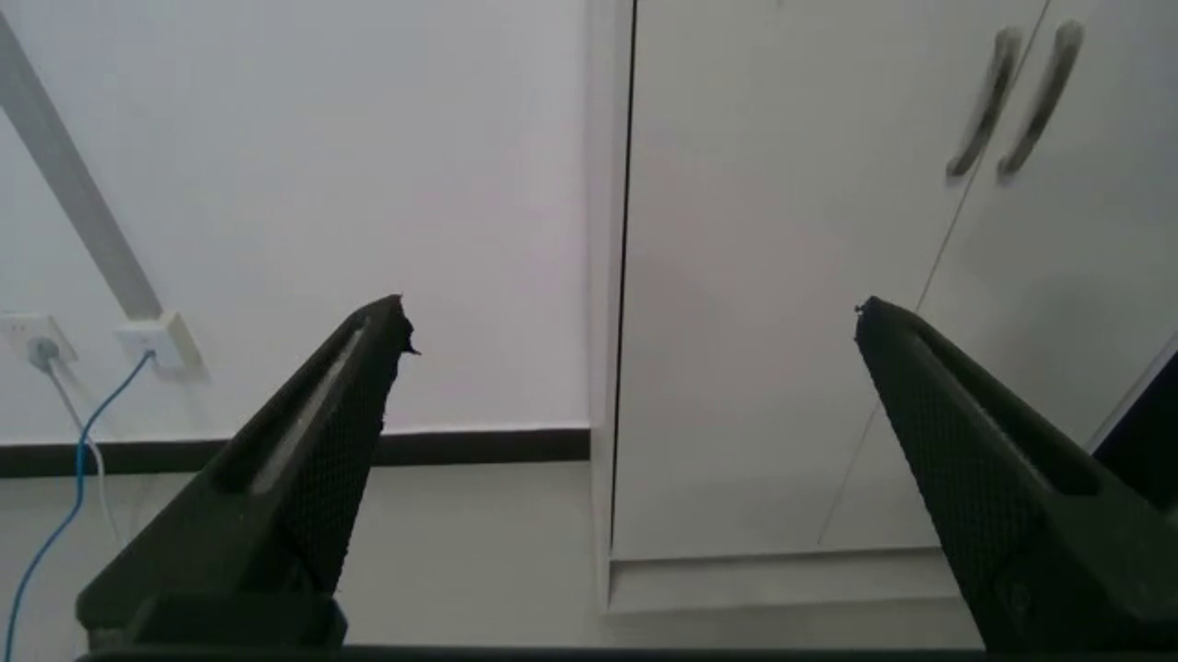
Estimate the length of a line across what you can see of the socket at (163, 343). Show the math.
Actual size ≈ 8.6 cm
Opposite edges: (129, 354), (189, 336)
Size in pixels = √((189 - 129)² + (354 - 336)²) = 63 px
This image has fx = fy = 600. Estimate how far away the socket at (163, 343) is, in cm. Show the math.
Distance = focal length · actual size / size in pixels = 600 · 8.6 / 63 = 81.9 cm
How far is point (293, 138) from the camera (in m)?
0.718
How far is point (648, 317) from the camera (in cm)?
53.1
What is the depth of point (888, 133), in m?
0.443
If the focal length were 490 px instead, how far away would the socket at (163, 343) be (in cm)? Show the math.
Distance = focal length · actual size / size in pixels = 490 · 8.6 / 63 = 66.9 cm
